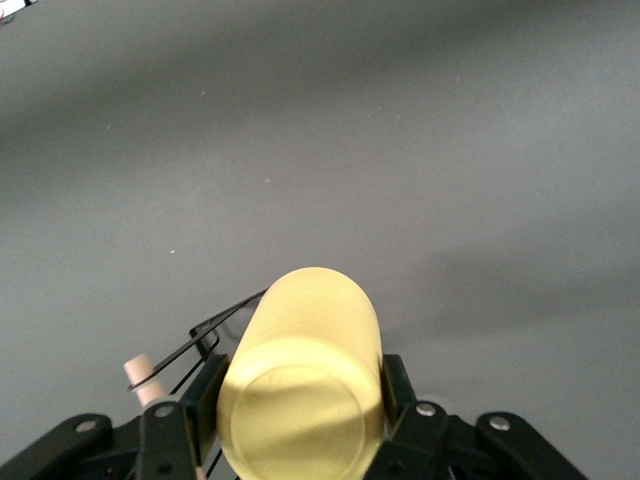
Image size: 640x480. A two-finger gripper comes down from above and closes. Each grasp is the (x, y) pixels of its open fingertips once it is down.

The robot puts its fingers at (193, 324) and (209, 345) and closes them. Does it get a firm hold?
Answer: Yes

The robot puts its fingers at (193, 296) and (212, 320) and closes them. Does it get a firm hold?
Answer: No

